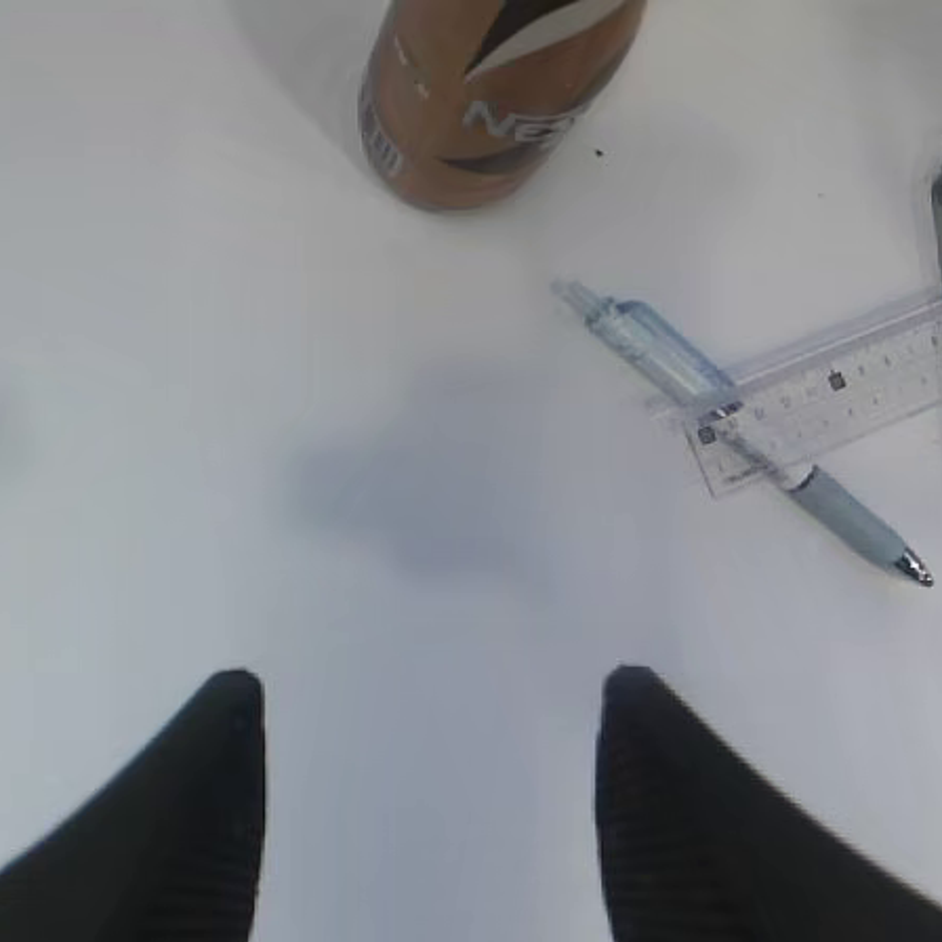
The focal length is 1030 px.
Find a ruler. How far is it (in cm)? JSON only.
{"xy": [837, 387], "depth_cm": 32.9}
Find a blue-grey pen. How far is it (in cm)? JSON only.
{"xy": [627, 326], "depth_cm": 31.6}
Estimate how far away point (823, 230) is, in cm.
35.0
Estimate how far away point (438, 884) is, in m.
0.286
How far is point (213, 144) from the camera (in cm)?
30.2
